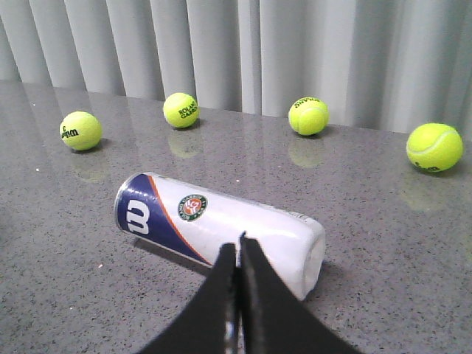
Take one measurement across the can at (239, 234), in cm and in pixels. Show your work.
Physical span ~ 21.0 cm
Edge pixels: (118, 191), (320, 263)
Span in the image = sqrt((320 - 118)**2 + (263 - 191)**2) = 214 px
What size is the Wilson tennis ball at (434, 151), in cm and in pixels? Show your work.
Physical span ~ 6.7 cm
Edge pixels: (434, 123), (434, 172)
Span in the image = 172 - 123 = 49 px
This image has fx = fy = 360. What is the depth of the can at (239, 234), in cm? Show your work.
Distance from the camera = focal length * physical span / span in the image = 360 * 21.0 / 214 = 35.3 cm
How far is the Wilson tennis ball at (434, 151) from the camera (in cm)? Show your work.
Distance from the camera = focal length * physical span / span in the image = 360 * 6.7 / 49 = 49.2 cm
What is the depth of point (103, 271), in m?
0.372
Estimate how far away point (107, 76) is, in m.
0.983
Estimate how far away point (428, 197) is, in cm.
45.9
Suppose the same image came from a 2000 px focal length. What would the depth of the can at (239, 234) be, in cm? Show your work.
Distance from the camera = focal length * physical span / span in the image = 2000 * 21.0 / 214 = 196.3 cm
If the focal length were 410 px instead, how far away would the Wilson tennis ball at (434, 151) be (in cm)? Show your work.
Distance from the camera = focal length * physical span / span in the image = 410 * 6.7 / 49 = 56.1 cm
